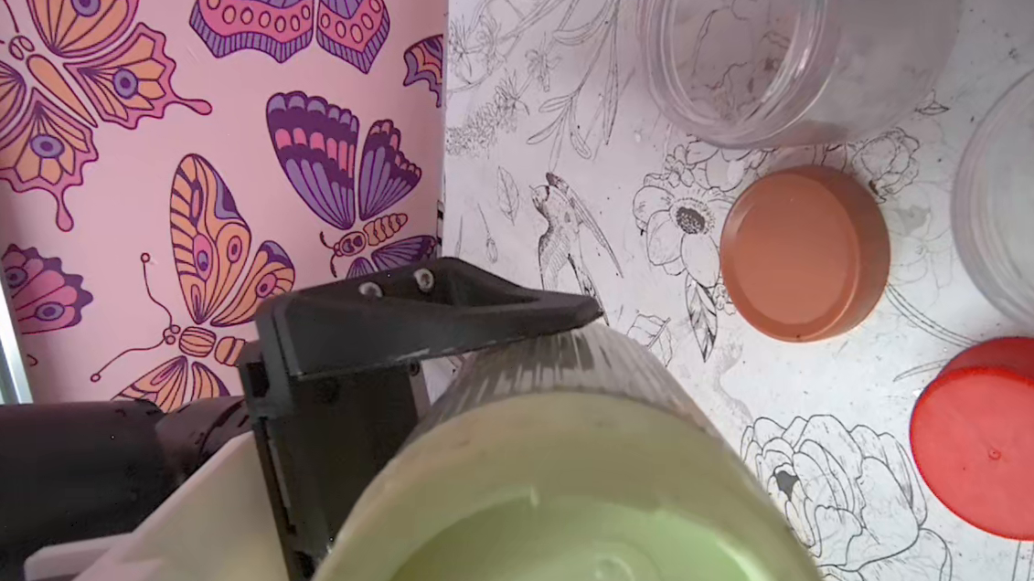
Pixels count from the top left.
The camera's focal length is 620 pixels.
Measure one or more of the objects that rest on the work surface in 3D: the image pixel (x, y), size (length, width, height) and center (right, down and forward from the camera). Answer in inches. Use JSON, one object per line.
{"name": "brown plastic cap", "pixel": [804, 251], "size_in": [3.0, 3.0, 0.8], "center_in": [5.7, -0.6, 12.0]}

